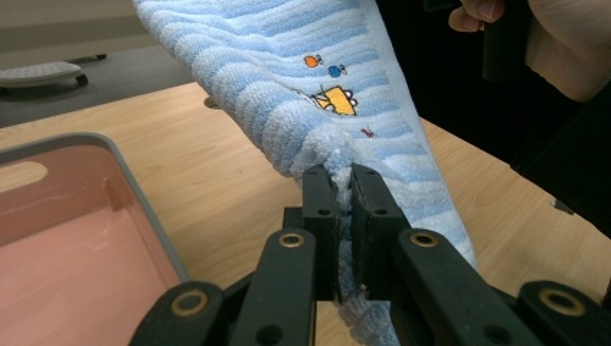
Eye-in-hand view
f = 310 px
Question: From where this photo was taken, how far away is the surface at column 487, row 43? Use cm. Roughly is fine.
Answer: Roughly 22 cm.

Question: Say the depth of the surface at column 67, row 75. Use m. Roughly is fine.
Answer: Depth: 1.55 m.

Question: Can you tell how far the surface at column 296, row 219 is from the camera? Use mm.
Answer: I'd estimate 87 mm.

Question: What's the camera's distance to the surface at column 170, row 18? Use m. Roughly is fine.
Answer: 0.16 m.

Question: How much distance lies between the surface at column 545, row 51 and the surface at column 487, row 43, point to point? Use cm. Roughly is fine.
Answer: Around 3 cm, point to point.

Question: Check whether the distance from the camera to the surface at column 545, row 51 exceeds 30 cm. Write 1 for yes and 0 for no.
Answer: 0

